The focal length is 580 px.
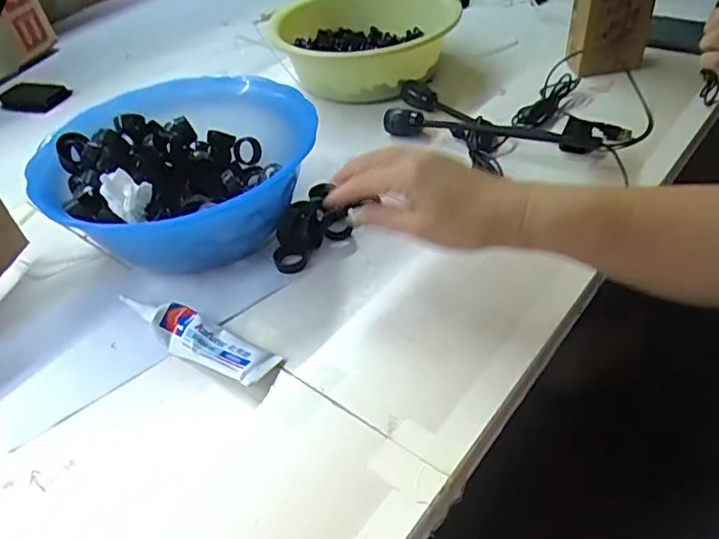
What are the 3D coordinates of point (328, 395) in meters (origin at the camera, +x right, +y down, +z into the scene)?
(-0.022, 0.088, 0.404)

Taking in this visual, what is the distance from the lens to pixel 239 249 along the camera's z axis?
1.637 ft

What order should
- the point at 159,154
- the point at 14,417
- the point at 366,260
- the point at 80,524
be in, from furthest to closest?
the point at 159,154 → the point at 366,260 → the point at 14,417 → the point at 80,524

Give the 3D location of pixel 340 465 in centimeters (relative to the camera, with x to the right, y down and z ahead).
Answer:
(-1.2, 12.5, 36.9)

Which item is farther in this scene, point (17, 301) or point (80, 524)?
point (17, 301)

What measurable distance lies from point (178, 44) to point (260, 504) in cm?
80.5

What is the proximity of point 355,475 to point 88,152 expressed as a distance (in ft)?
1.181

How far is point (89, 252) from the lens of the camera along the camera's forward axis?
546 mm

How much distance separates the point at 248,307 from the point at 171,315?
62 mm

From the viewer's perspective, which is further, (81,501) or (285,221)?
(285,221)

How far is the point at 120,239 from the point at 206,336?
0.098 meters

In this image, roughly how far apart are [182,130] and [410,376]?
1.148 feet

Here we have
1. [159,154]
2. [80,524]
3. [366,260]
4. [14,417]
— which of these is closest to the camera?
[80,524]

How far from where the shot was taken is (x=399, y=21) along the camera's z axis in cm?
82.8

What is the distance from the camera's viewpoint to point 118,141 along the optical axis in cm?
52.5

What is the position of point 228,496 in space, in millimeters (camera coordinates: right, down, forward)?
(-82, 142, 364)

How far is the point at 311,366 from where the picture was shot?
42.8 centimetres

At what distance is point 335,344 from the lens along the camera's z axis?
442mm

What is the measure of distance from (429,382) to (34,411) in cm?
29.0

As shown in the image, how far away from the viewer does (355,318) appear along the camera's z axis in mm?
461

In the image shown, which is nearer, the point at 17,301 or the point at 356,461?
the point at 356,461

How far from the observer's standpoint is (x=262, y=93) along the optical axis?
55.9 cm

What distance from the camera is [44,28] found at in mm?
946
